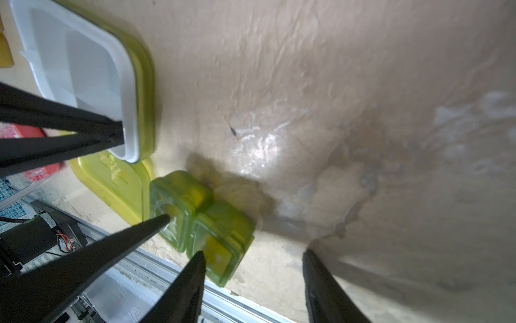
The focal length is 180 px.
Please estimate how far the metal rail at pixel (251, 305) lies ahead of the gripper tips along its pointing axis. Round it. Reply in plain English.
In the gripper's forward direction, the gap from the tips to the metal rail at pixel (251, 305) measures 2 cm.

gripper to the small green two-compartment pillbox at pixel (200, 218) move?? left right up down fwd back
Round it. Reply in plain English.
In gripper coordinates, the offset from the fingertips to the small green two-compartment pillbox at pixel (200, 218) is 3 cm to the left, 2 cm up and 1 cm forward.

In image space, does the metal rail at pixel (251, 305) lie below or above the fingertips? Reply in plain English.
The metal rail at pixel (251, 305) appears below the fingertips in the photo.

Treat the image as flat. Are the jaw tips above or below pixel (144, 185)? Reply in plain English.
The jaw tips appear below pixel (144, 185) in the image.

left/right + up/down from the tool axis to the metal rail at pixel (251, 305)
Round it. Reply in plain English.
To face the metal rail at pixel (251, 305) head-on, the hand should translate 0 cm to the left and 8 cm down.

